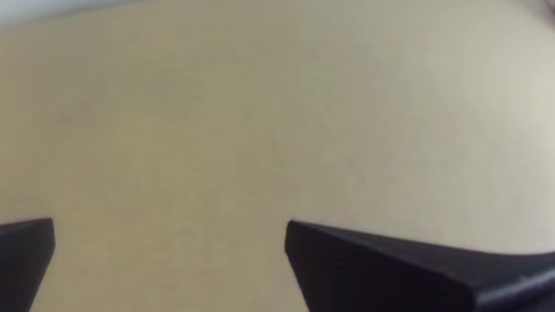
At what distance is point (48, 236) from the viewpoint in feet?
0.298

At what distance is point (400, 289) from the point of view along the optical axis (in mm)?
68

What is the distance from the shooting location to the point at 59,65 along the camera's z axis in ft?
1.370

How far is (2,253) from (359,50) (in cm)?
45.0

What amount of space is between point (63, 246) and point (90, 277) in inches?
1.55

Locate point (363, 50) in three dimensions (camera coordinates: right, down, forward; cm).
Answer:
(10.9, -12.5, 46.2)

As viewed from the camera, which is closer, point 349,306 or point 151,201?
point 349,306

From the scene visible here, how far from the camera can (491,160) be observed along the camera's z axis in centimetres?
37.7

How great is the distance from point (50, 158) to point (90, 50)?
0.555ft

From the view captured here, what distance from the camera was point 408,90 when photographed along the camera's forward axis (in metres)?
0.426

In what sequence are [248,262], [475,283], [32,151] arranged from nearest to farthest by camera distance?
[475,283], [248,262], [32,151]

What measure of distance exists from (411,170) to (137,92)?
0.292 metres

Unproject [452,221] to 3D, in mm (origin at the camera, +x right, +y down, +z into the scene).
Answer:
(163, 60, 332)

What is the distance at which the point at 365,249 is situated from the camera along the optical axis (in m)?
0.078

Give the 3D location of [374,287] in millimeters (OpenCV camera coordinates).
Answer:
(21, 26, 75)

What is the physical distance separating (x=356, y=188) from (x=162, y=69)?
0.248 meters

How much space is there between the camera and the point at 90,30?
46.2 centimetres

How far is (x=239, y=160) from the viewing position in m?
0.354

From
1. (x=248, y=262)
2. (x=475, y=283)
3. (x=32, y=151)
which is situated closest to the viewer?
(x=475, y=283)

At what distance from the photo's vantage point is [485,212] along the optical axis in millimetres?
340

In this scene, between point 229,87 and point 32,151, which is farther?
point 229,87

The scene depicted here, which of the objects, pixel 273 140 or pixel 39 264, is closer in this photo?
pixel 39 264

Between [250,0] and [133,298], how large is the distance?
41.4 cm
